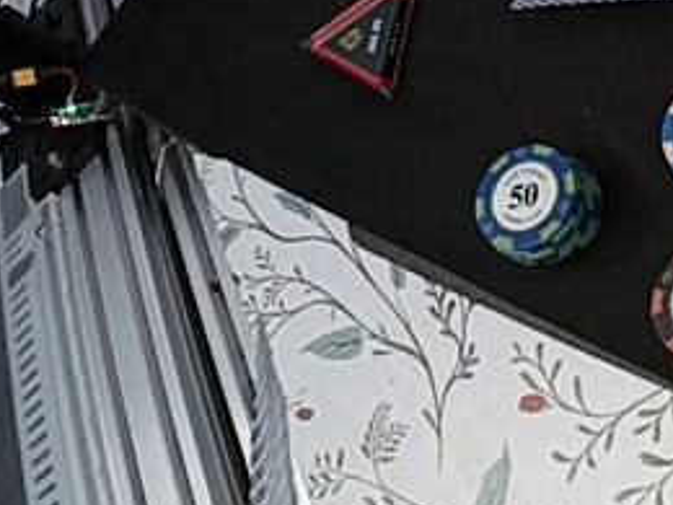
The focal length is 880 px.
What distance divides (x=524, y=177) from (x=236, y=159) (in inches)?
7.32

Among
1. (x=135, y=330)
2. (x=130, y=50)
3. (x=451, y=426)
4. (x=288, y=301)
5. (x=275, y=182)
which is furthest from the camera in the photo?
(x=130, y=50)

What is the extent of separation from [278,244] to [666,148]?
0.19m

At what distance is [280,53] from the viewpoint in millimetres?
463

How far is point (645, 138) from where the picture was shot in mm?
314

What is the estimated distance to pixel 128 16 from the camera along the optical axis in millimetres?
554

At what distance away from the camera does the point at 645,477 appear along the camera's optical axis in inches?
10.85

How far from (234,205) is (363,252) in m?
0.09

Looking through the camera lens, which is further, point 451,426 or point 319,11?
point 319,11

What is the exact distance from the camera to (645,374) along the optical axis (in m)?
0.29

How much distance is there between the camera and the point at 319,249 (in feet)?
1.31

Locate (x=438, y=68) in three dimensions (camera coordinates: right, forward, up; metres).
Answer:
(0.047, 0.390, 0.082)

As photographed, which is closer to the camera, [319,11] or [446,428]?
[446,428]

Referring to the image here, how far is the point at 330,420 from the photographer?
1.195 feet

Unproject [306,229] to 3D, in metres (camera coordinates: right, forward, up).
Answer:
(-0.014, 0.410, 0.011)

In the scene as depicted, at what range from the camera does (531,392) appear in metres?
0.31

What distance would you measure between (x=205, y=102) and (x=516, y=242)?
0.24 metres

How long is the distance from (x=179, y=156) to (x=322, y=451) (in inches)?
8.13

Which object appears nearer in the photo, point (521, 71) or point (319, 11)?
point (521, 71)

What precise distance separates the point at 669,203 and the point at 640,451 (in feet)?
0.29

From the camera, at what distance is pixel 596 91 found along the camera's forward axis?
1.100ft

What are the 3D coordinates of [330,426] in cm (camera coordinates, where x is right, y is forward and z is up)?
(-0.2, 36.3, -7.2)

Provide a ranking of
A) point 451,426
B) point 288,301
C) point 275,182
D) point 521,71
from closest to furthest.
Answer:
point 451,426 < point 521,71 < point 288,301 < point 275,182
